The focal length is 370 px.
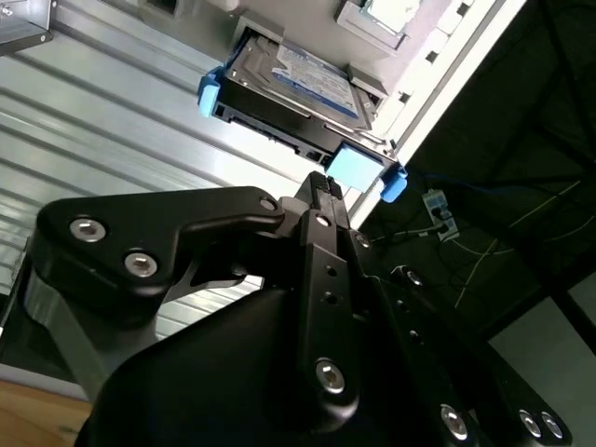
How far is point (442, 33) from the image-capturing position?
0.996 feet

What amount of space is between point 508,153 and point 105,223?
1.41 metres

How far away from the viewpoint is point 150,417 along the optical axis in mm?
53

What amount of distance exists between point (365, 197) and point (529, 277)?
1483 mm

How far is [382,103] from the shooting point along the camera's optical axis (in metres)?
0.30

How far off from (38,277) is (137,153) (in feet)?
1.08

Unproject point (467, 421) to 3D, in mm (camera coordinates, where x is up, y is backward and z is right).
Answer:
(-37, -68, 32)

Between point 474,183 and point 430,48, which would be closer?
point 430,48

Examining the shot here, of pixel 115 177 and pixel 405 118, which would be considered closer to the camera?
pixel 405 118

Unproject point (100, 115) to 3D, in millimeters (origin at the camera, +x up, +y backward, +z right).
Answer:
(102, -349, -188)

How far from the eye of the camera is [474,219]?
138.1 cm

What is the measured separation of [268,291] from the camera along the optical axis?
0.09 m

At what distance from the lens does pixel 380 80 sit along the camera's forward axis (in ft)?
1.04

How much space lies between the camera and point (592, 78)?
1.10m

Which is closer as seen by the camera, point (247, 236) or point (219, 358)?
point (219, 358)

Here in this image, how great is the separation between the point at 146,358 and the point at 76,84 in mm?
357

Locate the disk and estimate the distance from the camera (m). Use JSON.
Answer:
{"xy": [290, 84], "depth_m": 0.210}

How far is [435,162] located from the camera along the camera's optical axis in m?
1.27
